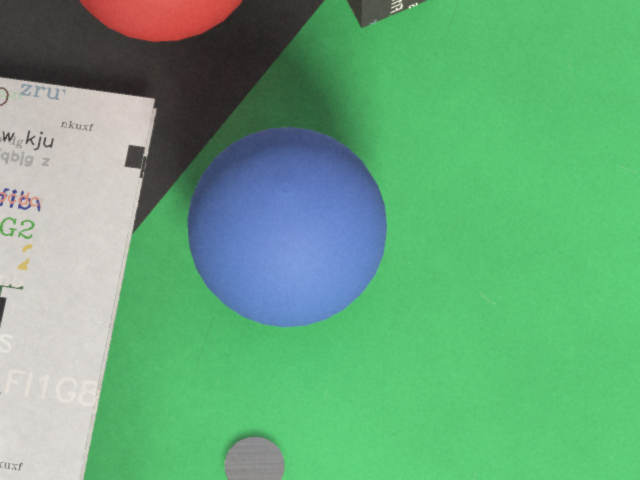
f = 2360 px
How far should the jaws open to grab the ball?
It measures about 6.5 centimetres.
